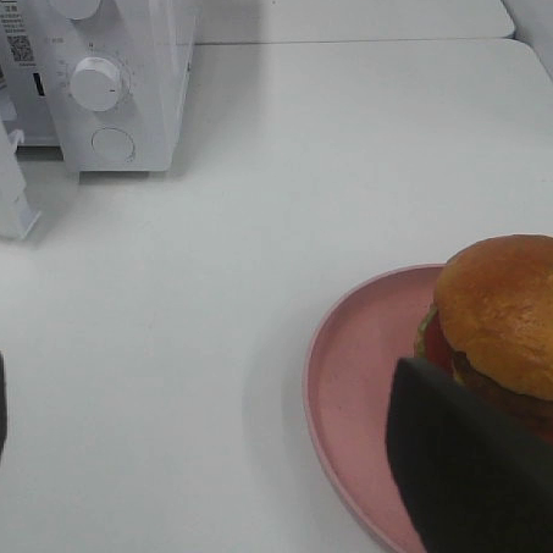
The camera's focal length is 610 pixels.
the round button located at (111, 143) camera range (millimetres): 509
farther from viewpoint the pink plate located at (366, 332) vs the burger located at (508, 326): pink plate
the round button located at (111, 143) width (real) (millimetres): 34
